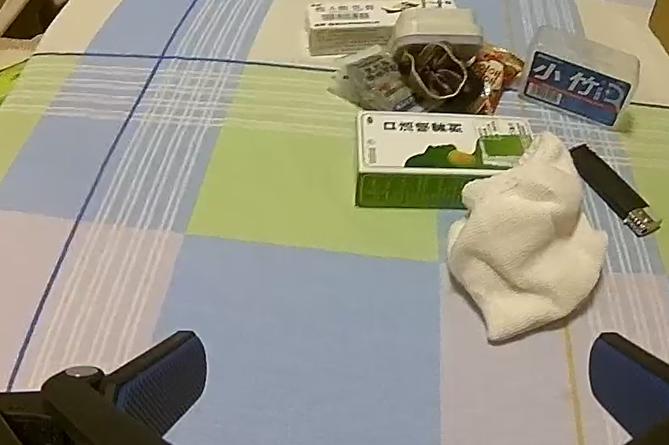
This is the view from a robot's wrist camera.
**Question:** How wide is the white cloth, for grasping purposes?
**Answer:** approx. 8cm

